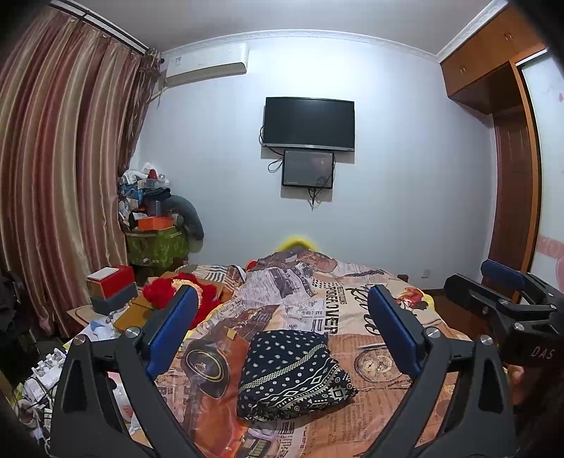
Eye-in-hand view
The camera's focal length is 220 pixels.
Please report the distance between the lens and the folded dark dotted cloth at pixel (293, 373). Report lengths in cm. 35.3
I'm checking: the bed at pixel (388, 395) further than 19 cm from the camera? Yes
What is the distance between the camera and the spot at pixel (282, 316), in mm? 662
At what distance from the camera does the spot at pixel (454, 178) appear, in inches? 61.6
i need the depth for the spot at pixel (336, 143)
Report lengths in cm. 158.9
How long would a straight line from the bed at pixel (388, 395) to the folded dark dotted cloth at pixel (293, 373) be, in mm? 201
